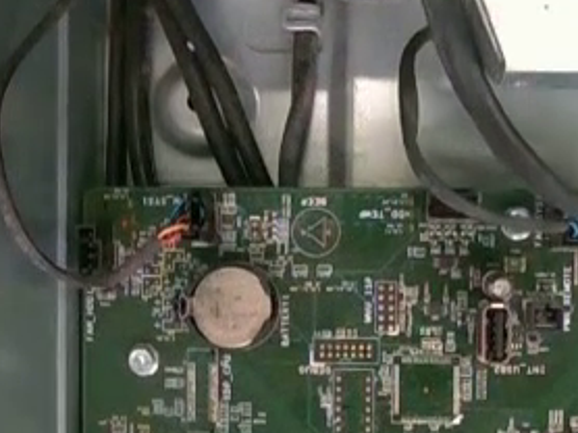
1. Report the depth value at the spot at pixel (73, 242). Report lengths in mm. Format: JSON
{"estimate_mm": 213}
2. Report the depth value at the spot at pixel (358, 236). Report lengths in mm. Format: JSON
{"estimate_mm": 208}
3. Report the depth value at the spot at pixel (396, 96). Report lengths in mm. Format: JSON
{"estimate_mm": 223}
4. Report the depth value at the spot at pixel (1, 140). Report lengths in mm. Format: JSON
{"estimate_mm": 185}
